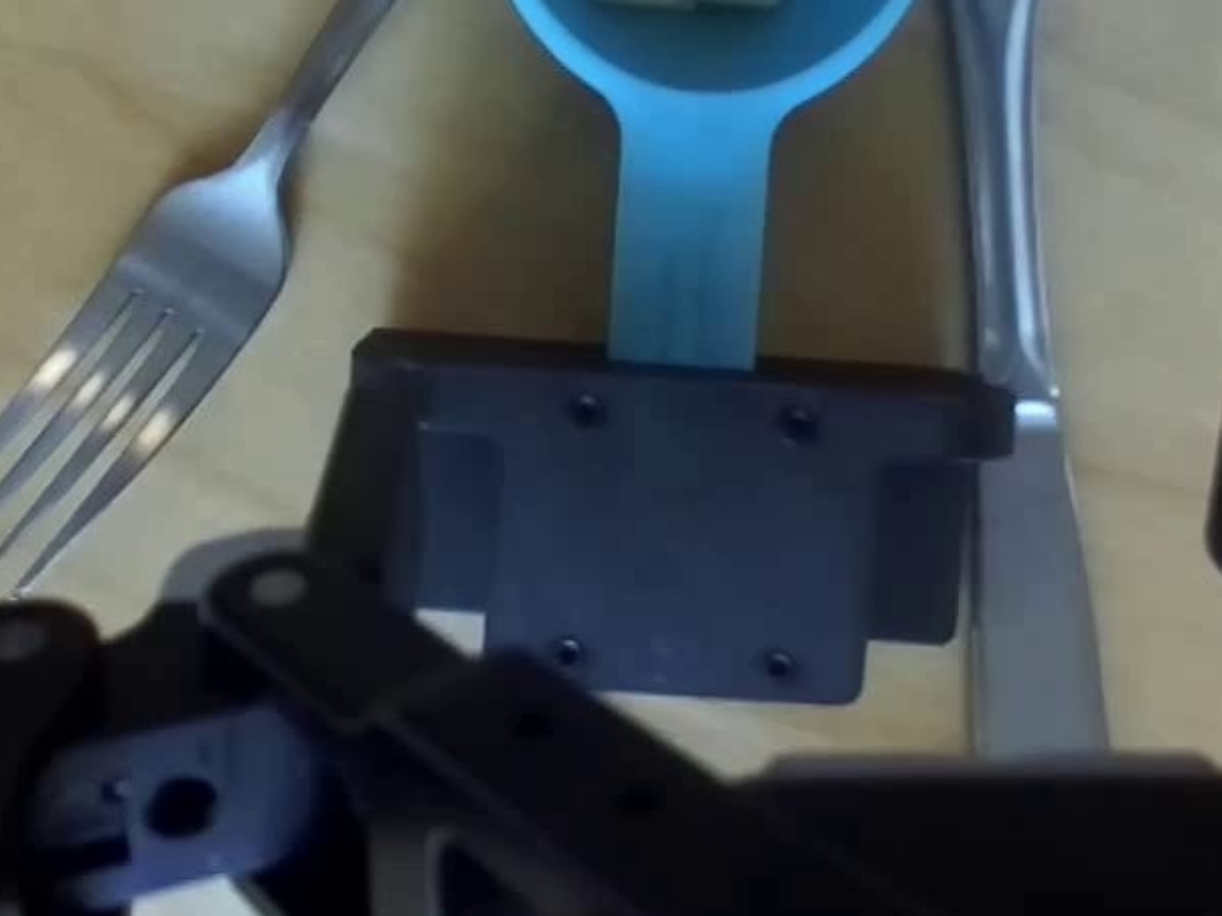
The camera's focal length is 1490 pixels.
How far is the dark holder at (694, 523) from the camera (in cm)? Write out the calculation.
Real size ≈ 4.4 cm
Opposite edges: (644, 691), (668, 368)
Apparent size = sqrt((668 - 644)^2 + (691 - 368)^2) = 324 px
Depth = focal length * real size / apparent size = 1490 * 4.4 / 324 = 20.2 cm
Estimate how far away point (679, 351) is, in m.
0.222
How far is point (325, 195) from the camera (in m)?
0.257
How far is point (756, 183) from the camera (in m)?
0.224
